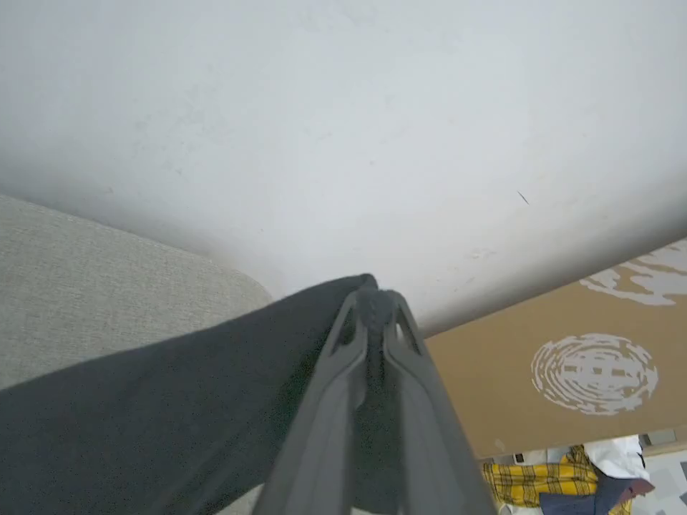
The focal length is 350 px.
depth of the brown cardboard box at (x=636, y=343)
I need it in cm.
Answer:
47.8
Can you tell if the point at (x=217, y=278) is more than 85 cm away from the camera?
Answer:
no
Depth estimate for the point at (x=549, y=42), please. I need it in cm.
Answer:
28.6
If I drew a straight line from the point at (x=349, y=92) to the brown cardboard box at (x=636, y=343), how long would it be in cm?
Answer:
53.2
